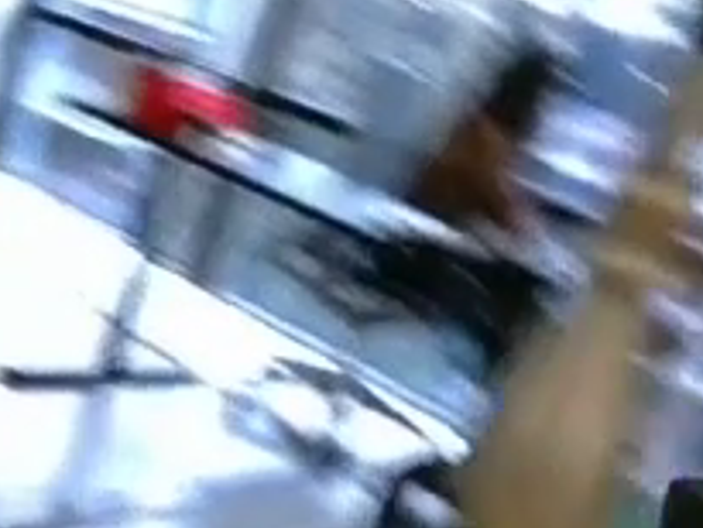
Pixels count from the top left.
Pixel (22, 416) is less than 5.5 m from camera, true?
Yes

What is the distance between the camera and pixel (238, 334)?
4.06 m

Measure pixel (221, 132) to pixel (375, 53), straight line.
1.42 m

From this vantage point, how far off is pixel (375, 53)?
4.12 m

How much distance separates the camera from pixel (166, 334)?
3.78 m

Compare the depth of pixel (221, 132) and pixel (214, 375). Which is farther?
Pixel (214, 375)

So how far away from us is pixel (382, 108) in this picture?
4.11 m

